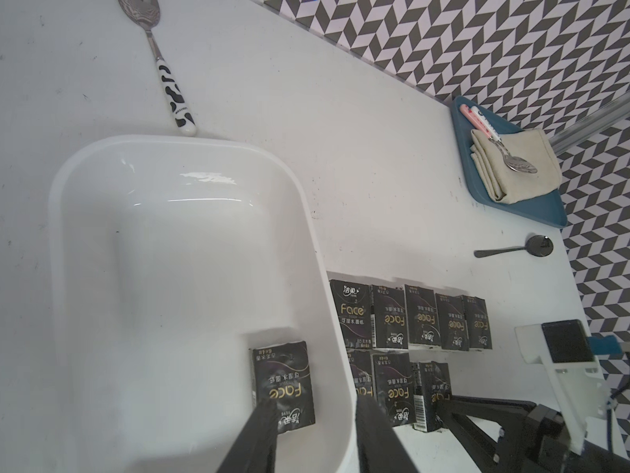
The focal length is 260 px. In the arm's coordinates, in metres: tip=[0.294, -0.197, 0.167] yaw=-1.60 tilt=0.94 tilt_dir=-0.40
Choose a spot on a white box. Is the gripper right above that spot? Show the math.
White box: at (190, 254)
Going straight down, the gripper lands at: (216, 374)
Error right in the image ≈ -0.034 m
Error up in the image ≈ 0.093 m
Image right, in the arm's axes = (cos(yaw), sin(yaw)) = (cos(-1.60), sin(-1.60)) = (-0.029, -1.000)
Image up, in the arm's axes = (-sin(yaw), cos(yaw)) = (1.000, -0.029)
Move = error right * image right + error up * image up = -0.034 * (-0.029, -1.000) + 0.093 * (1.000, -0.029) = (0.094, 0.031) m
Target = tip + move = (0.294, -0.197) + (0.094, 0.031) = (0.388, -0.166) m
Length of the move = sqrt(0.094^2 + 0.031^2) = 0.099 m
Lined up (within 0.02 m)? 0.099 >= 0.02, so no
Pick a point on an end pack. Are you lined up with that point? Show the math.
End pack: at (430, 389)
Going straight down, the gripper lands at: (216, 374)
Error right in the image ≈ 0.221 m
Error up in the image ≈ -0.017 m
Image right, in the arm's axes = (cos(yaw), sin(yaw)) = (cos(-1.60), sin(-1.60)) = (-0.029, -1.000)
Image up, in the arm's axes = (-sin(yaw), cos(yaw)) = (1.000, -0.029)
Move = error right * image right + error up * image up = 0.221 * (-0.029, -1.000) + (-0.017) * (1.000, -0.029) = (-0.023, -0.221) m
Target = tip + move = (0.294, -0.197) + (-0.023, -0.221) = (0.271, -0.418) m
Length of the move = sqrt((-0.023)^2 + (-0.221)^2) = 0.222 m
Lined up (within 0.02 m)? 0.222 >= 0.02, so no
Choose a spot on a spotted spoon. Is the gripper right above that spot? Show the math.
Spotted spoon: at (166, 69)
Going straight down, the gripper lands at: (216, 374)
Error right in the image ≈ -0.083 m
Error up in the image ≈ 0.275 m
Image right, in the arm's axes = (cos(yaw), sin(yaw)) = (cos(-1.60), sin(-1.60)) = (-0.029, -1.000)
Image up, in the arm's axes = (-sin(yaw), cos(yaw)) = (1.000, -0.029)
Move = error right * image right + error up * image up = -0.083 * (-0.029, -1.000) + 0.275 * (1.000, -0.029) = (0.277, 0.075) m
Target = tip + move = (0.294, -0.197) + (0.277, 0.075) = (0.571, -0.122) m
Length of the move = sqrt(0.277^2 + 0.075^2) = 0.287 m
Lined up (within 0.02 m)? 0.287 >= 0.02, so no
